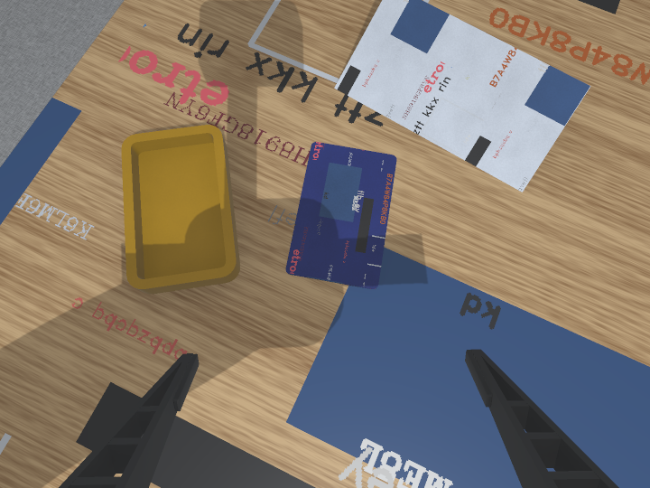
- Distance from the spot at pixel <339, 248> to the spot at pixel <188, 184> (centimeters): 10
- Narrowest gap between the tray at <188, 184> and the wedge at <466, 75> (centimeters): 8
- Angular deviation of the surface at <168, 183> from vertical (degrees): 90
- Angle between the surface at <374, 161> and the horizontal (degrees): 0
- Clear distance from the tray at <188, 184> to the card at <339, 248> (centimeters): 3
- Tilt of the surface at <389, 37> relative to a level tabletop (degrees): 24
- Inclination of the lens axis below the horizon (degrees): 74
